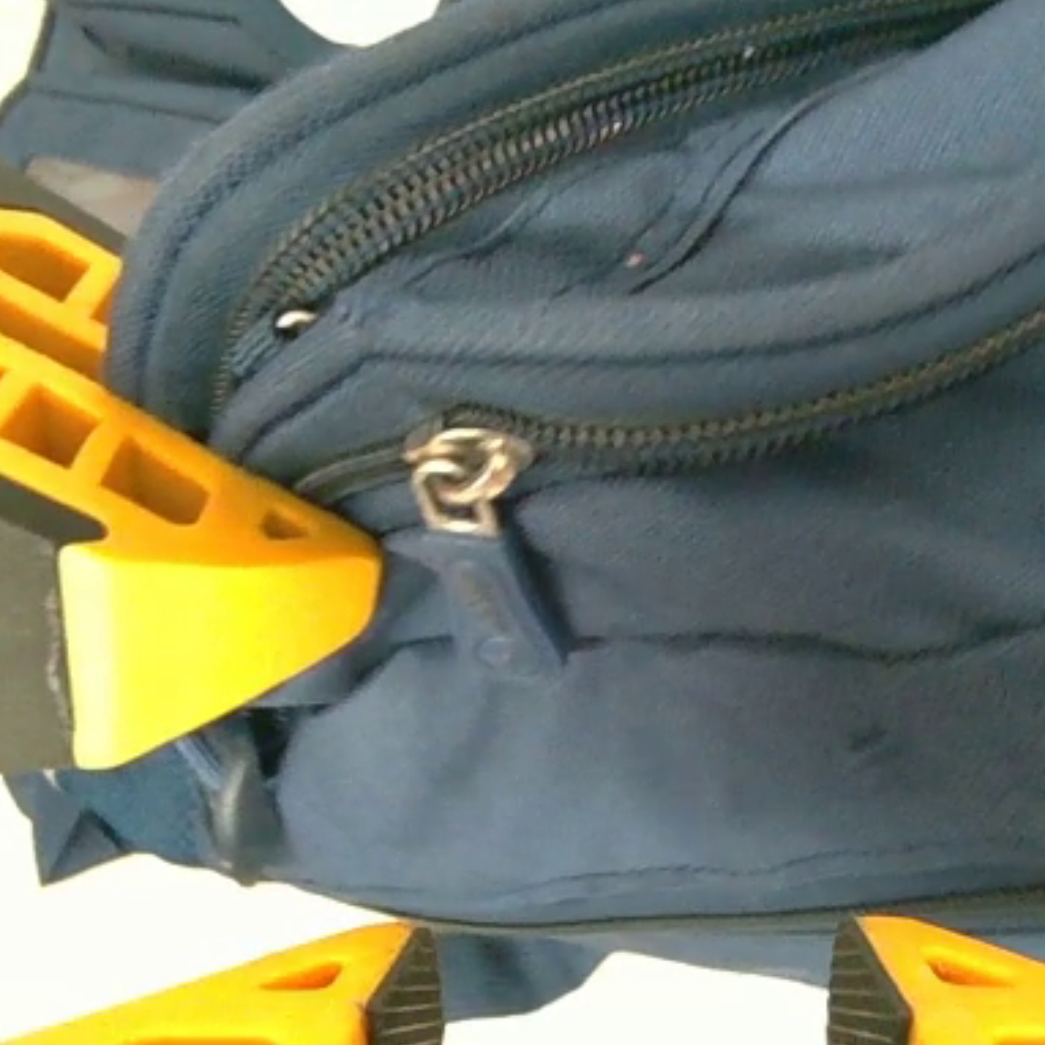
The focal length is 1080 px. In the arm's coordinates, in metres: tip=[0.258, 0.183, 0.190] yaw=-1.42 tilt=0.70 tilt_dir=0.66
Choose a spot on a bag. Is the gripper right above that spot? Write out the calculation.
Bag: at (937, 563)
Where the gripper would land: (781, 893)
Error right in the image ≈ 0.023 m
Error up in the image ≈ 0.038 m
Image right, in the arm's axes = (cos(yaw), sin(yaw)) = (cos(-1.42), sin(-1.42)) = (0.150, -0.989)
Image up, in the arm's axes = (-sin(yaw), cos(yaw)) = (0.989, 0.150)
Move = error right × image right + error up × image up = 0.023 × (0.150, -0.989) + 0.038 × (0.989, 0.150) = (0.041, -0.017) m
Target = tip + move = (0.258, 0.183) + (0.041, -0.017) = (0.299, 0.166) m
Length of the move = √(0.041² + (-0.017)²) = 0.044 m
Lined up (within 0.02 m)? 0.044 ≥ 0.02, so no
